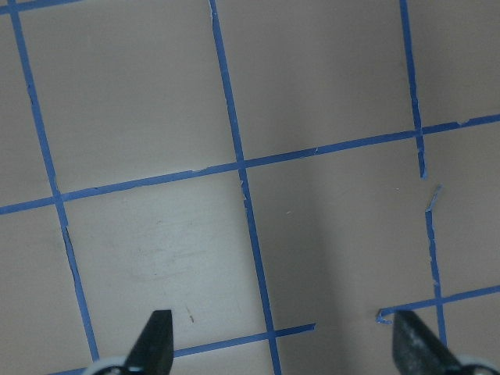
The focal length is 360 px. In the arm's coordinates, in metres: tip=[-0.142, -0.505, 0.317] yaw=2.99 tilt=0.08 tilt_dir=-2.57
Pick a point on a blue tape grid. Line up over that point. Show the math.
Blue tape grid: at (58, 198)
Going straight down, the gripper lands at: (249, 217)
Offset right in the picture: about -0.248 m
Offset up in the picture: about 0.031 m
Picture right, in the arm's axes = (cos(yaw), sin(yaw)) = (cos(2.99), sin(2.99)) = (-0.989, 0.151)
Picture up, in the arm's axes = (-sin(yaw), cos(yaw)) = (-0.151, -0.989)
Move = offset right * picture right + offset up * picture up = -0.248 * (-0.989, 0.151) + 0.031 * (-0.151, -0.989) = (0.241, -0.068) m
Goal = tip + move = (-0.142, -0.505) + (0.241, -0.068) = (0.099, -0.573) m
Length of the move = sqrt(0.241^2 + (-0.068)^2) = 0.250 m
Lined up before the move (within 0.02 m)? 0.250 >= 0.02, so no
